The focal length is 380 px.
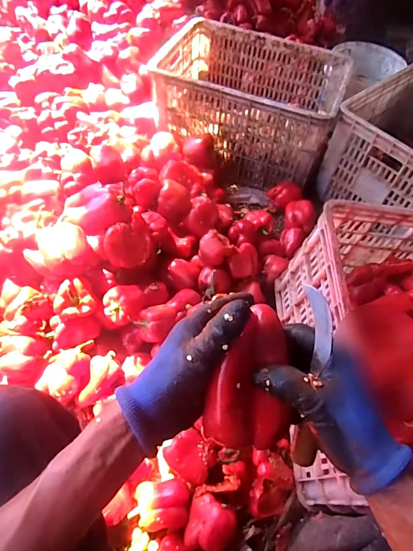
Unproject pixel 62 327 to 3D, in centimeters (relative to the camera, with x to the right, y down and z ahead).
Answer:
(-28.9, 10.5, 75.4)

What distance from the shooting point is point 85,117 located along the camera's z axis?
1.238 metres

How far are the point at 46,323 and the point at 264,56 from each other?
3.568 feet

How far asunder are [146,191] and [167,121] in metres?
0.395

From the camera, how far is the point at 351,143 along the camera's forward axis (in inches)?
39.84

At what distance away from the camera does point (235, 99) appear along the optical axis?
40.00 inches

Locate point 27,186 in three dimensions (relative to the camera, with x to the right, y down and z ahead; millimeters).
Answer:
(-399, -198, 839)

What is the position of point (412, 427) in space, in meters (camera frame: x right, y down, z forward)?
(0.329, 0.244, 0.601)

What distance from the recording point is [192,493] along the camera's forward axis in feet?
2.238

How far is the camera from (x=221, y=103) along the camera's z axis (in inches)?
41.67

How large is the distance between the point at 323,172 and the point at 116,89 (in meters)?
0.764

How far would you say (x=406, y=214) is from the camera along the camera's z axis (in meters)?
0.747

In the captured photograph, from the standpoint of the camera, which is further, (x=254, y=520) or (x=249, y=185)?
(x=249, y=185)

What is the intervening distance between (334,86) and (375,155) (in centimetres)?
41.8

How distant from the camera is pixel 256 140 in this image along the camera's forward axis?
1.101 metres

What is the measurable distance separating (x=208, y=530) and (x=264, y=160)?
3.099 ft

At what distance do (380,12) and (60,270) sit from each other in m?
1.590

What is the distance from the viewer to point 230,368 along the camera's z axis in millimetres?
331

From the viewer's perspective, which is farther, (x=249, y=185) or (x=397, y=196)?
(x=249, y=185)

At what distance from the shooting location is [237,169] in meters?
1.195

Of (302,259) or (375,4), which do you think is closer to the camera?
(302,259)

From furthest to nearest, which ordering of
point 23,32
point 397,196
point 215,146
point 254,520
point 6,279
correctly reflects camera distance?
point 23,32 > point 215,146 > point 397,196 > point 6,279 > point 254,520

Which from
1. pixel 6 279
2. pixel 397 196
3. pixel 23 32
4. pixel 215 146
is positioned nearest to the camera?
pixel 6 279
